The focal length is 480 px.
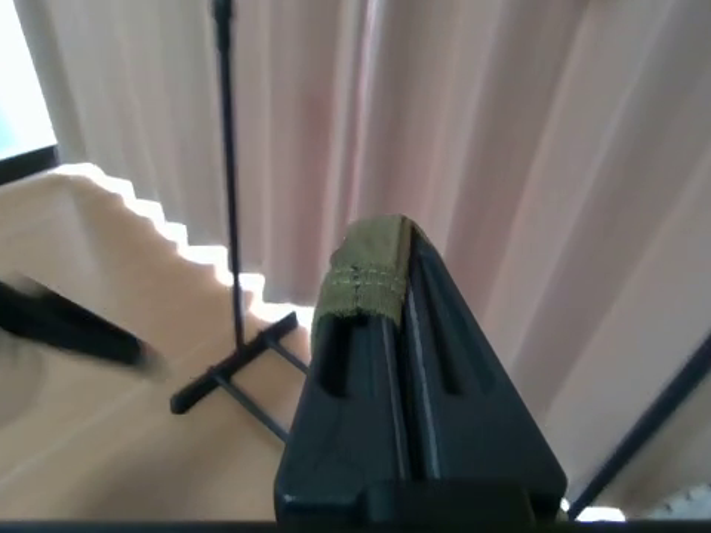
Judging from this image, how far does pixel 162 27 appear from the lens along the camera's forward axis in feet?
2.95

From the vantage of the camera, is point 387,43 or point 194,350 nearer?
point 387,43

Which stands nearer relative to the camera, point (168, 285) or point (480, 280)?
point (480, 280)

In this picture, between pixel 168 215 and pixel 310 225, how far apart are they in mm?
519

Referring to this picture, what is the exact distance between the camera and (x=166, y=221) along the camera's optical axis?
4.366 feet

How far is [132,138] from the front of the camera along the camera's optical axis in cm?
122.8

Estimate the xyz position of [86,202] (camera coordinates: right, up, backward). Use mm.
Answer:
(-862, 207, -1518)

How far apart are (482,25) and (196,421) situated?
900 millimetres

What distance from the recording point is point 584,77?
1.949ft

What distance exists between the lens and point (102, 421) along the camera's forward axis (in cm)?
99.1

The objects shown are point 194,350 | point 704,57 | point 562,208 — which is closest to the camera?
point 704,57

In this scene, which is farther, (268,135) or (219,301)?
(219,301)

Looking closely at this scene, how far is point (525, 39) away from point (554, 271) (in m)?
0.37

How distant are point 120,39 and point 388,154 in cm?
61.9

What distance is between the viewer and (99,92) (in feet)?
3.82

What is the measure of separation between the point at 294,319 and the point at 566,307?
64.1 cm

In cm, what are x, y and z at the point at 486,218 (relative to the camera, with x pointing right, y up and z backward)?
(20.6, 7.6, -75.6)

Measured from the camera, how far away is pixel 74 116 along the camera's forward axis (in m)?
1.28

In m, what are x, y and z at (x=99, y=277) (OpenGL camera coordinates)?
(-0.696, -0.030, -1.292)

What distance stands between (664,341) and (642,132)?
339 mm

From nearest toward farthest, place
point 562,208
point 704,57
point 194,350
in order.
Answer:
point 704,57 < point 562,208 < point 194,350

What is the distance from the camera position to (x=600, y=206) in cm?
67.0

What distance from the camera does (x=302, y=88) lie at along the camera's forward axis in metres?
0.79
